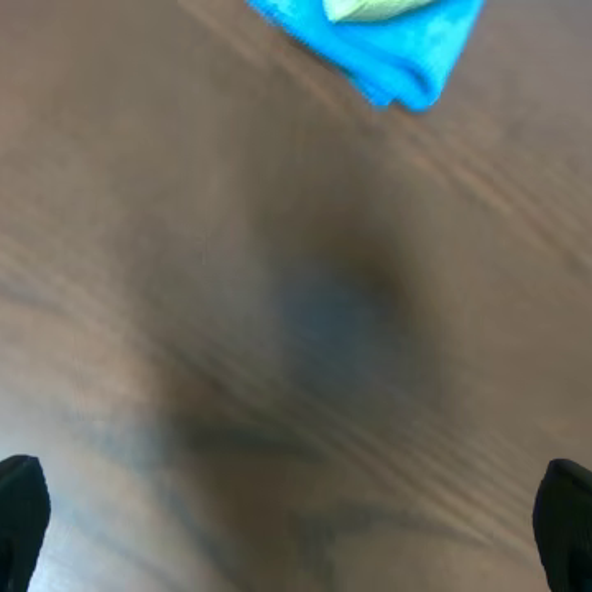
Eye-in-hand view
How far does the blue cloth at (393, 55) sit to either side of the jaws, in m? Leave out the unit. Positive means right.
+0.062
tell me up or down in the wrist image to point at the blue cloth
up
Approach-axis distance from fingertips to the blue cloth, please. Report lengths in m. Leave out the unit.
0.270
